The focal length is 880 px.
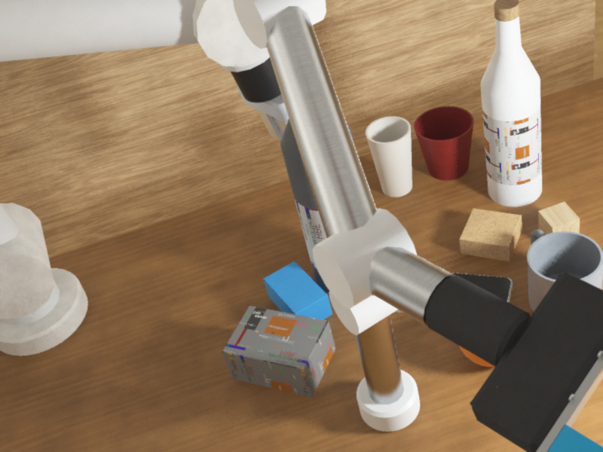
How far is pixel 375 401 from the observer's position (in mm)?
1001

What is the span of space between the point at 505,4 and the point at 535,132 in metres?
0.186

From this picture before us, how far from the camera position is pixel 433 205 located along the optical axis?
4.219 feet

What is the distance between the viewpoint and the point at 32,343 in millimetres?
1200

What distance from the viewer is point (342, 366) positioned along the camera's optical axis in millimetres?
1096

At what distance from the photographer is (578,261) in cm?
111.0

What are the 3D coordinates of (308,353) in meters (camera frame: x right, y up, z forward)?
(0.009, -0.152, 1.050)

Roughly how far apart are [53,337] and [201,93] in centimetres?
59.8

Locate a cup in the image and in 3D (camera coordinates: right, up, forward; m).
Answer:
(447,152), at (0.211, 0.106, 1.274)

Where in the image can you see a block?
[558,219]

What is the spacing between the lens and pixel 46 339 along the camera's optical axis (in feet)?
3.947

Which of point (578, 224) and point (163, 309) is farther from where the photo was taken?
point (163, 309)

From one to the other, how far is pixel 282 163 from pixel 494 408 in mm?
1251

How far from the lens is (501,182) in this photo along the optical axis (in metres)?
1.229

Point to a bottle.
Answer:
(511,114)

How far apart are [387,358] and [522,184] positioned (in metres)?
0.401

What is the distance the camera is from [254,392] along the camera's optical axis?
3.587 ft

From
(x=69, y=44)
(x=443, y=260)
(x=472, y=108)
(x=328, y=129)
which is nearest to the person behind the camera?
(x=328, y=129)

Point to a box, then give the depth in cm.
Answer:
(280, 350), 106.2 cm

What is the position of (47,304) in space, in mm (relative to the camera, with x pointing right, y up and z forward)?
(-351, -109, 1217)

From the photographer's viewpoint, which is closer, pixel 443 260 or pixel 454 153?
pixel 443 260
